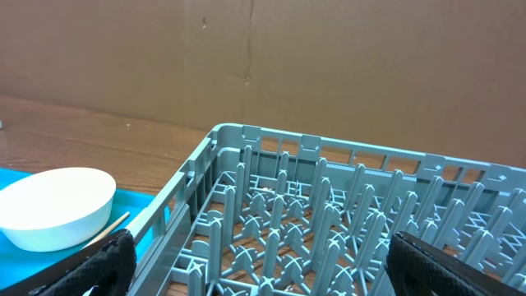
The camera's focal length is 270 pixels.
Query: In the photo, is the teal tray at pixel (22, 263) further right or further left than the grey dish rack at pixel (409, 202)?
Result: Left
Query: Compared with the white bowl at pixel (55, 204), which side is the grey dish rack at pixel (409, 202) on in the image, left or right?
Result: Right
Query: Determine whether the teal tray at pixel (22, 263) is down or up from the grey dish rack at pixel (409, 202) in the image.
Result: Down
